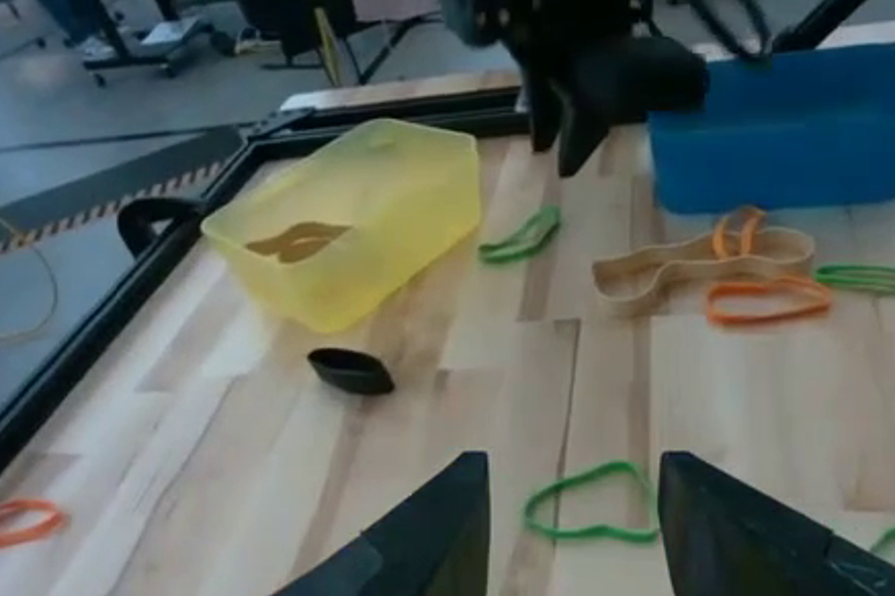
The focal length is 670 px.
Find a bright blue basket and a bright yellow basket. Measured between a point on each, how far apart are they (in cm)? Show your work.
Bright blue basket: pixel (807, 130), depth ≈ 44.3 cm
Bright yellow basket: pixel (367, 236), depth ≈ 45.3 cm
Difference in the image plane ≈ 30.6 cm
Depth difference = 45.3 - 44.3 = 1.0 cm
Distance = √(difference in the image plane² + depth difference²) = √(30.6² + 1.0²) = 30.6 cm
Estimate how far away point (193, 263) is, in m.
0.576
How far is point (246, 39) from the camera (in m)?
4.372
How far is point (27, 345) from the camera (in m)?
2.157
